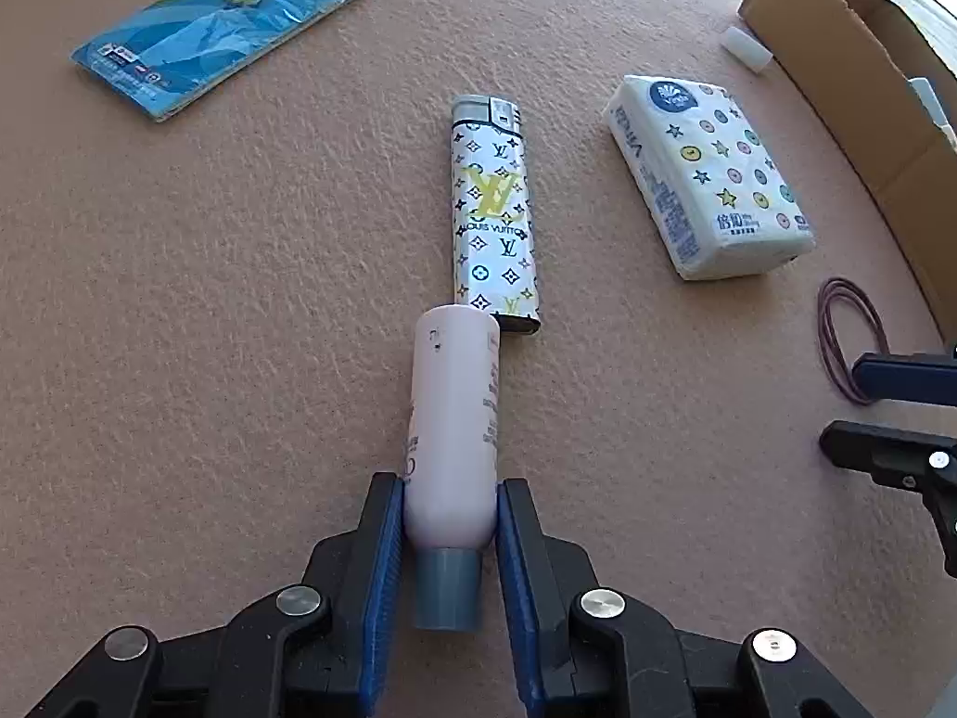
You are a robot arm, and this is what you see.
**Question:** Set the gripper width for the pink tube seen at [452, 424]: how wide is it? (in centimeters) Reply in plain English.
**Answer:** To grasp the pink tube seen at [452, 424], the gripper must open about 1.9cm.

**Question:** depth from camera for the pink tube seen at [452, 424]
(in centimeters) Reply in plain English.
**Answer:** Looking through the camera, the pink tube seen at [452, 424] is about 12.0cm away.

